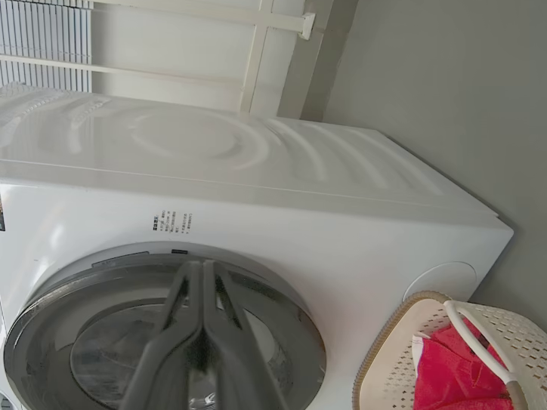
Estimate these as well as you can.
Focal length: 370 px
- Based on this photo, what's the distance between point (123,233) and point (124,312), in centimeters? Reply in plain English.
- Going straight from point (123,233) to point (124,312) covers 13.2 centimeters.
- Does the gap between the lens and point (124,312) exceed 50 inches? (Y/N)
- N.
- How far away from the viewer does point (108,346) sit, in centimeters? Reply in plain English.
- Point (108,346) has a depth from the camera of 53.3 centimeters.
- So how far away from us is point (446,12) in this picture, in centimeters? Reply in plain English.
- Point (446,12) sits 81.9 centimeters from the camera.
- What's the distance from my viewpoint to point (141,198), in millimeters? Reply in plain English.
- The range from the camera to point (141,198) is 425 millimeters.
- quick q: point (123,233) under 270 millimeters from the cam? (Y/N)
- N.
